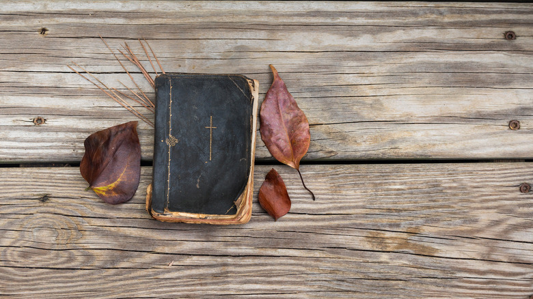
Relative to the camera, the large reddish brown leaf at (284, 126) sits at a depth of 36 cm.
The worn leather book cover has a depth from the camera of 35 cm.
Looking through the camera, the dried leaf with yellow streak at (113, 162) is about 35 cm away.
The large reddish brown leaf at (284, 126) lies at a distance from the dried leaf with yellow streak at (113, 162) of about 15 cm.
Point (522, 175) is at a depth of 38 cm.
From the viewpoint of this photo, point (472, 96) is 39 cm away.
